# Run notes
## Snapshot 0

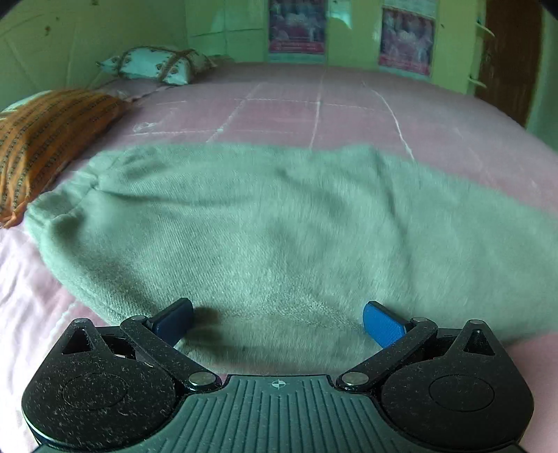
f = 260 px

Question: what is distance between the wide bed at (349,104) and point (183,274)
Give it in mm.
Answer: 478mm

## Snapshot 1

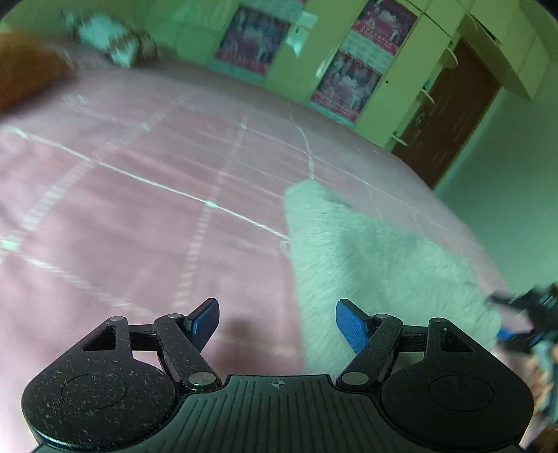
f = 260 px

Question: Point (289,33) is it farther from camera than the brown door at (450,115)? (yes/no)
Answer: no

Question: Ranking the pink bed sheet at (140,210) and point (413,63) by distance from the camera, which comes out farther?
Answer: point (413,63)

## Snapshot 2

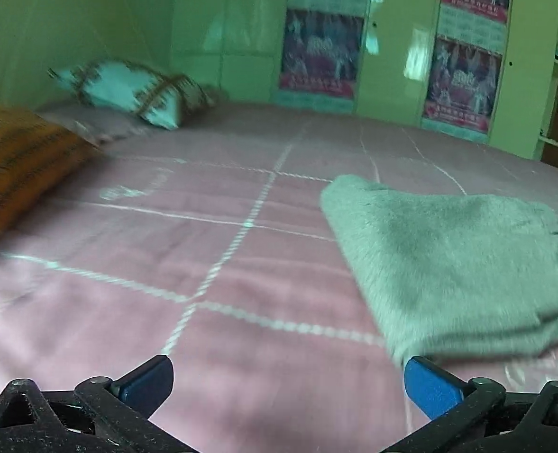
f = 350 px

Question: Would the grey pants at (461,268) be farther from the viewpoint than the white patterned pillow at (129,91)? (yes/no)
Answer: no

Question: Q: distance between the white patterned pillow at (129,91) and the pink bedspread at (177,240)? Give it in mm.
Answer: 569mm

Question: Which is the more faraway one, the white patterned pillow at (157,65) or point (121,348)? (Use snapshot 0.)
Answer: the white patterned pillow at (157,65)

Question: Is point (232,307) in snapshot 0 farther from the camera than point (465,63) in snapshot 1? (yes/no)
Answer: no

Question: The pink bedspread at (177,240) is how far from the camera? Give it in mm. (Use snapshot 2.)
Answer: 391mm

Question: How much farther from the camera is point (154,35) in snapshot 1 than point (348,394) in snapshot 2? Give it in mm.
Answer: 1023mm

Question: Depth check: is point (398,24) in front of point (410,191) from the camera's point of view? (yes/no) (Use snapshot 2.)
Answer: no

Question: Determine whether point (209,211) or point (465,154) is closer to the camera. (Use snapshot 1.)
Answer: point (209,211)

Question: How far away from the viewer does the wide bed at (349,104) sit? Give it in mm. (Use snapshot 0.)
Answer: 474mm

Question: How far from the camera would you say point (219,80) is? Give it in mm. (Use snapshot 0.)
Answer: 693mm

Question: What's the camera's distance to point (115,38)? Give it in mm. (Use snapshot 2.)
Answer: 1237mm

